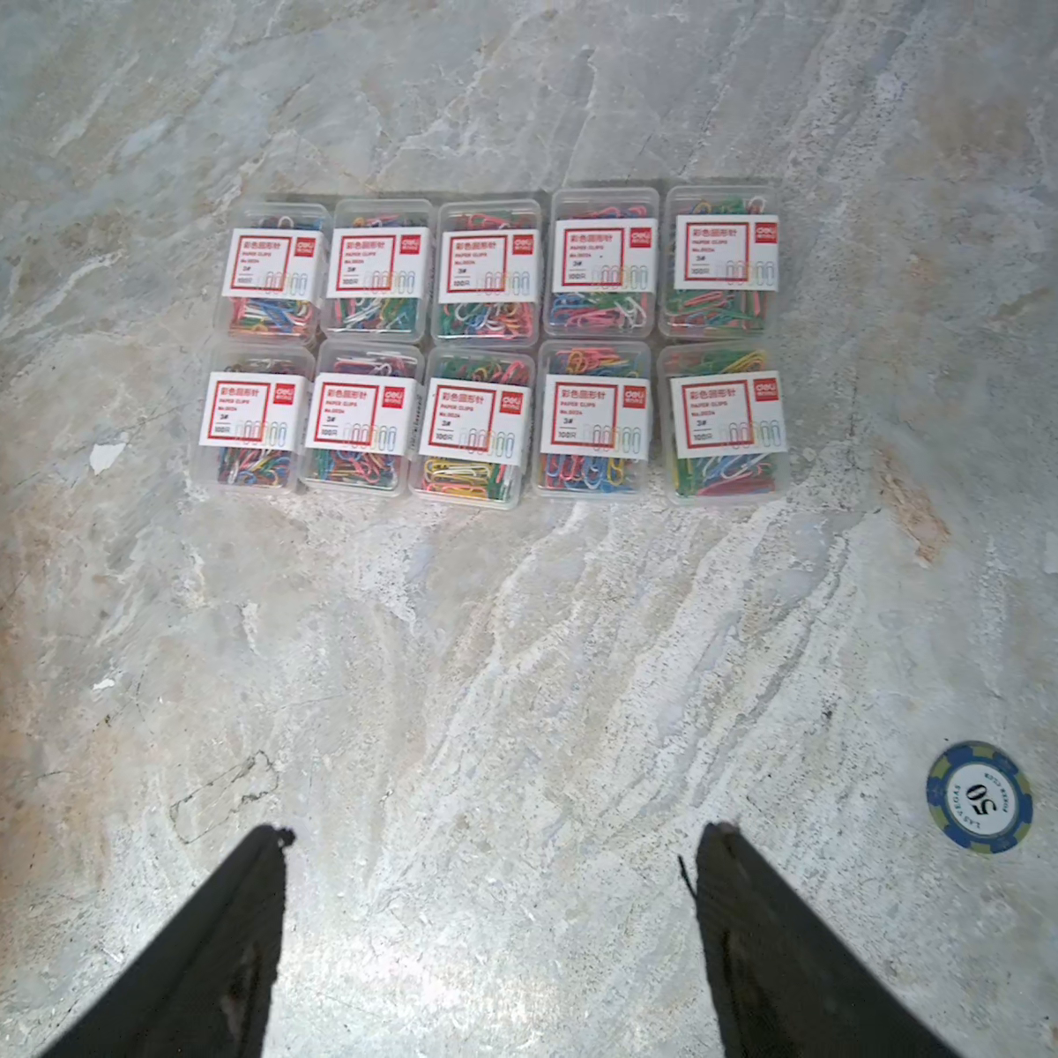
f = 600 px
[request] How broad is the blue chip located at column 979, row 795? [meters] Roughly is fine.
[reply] 0.04 meters.
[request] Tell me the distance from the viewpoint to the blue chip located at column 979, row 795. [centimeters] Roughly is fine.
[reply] 25 centimeters.
